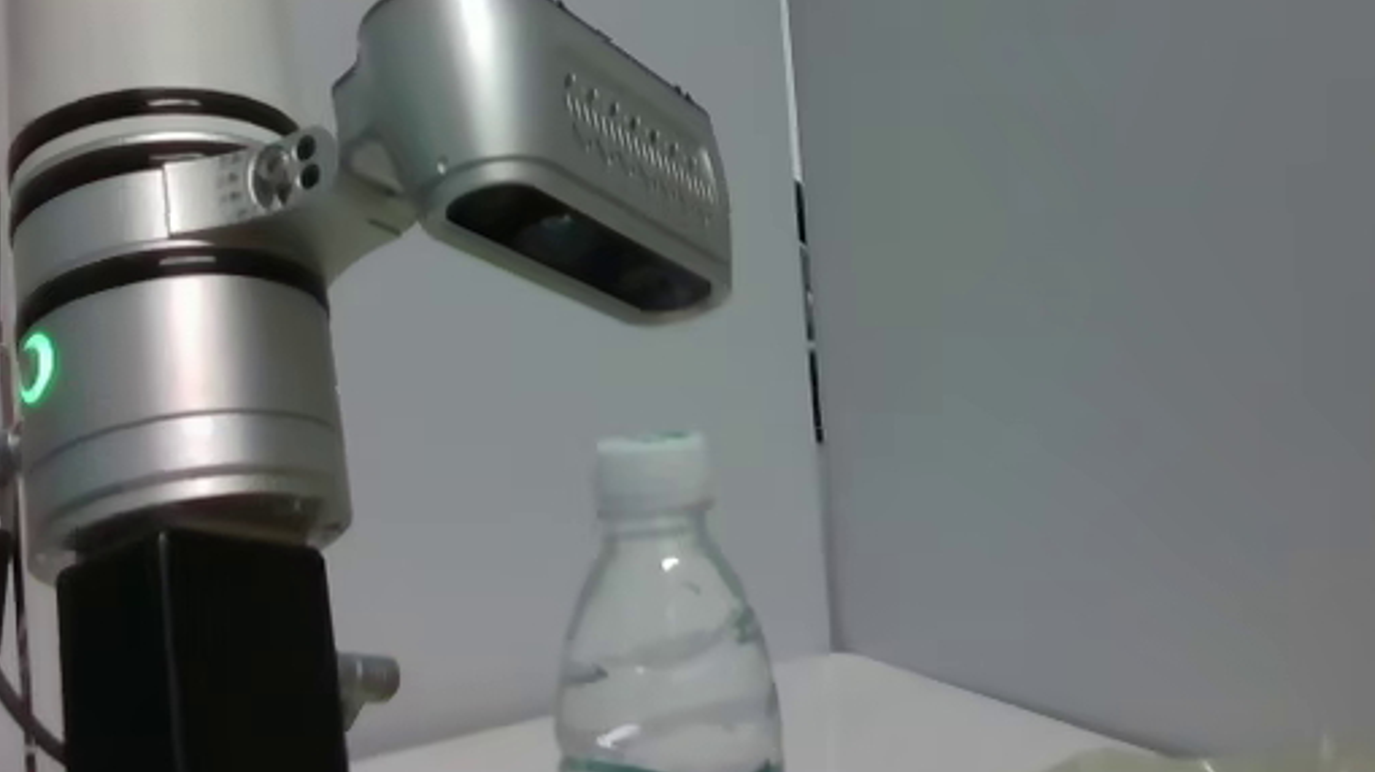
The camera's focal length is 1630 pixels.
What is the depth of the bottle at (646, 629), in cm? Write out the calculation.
Real size ≈ 5.1 cm
Edge pixels: (567, 633), (756, 624)
Apparent size = sqrt((756 - 567)^2 + (633 - 624)^2) = 189 px
Depth = focal length * real size / apparent size = 1630 * 5.1 / 189 = 44.0 cm
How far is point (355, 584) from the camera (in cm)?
79.8
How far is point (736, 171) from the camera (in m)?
0.91
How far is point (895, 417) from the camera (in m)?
0.86
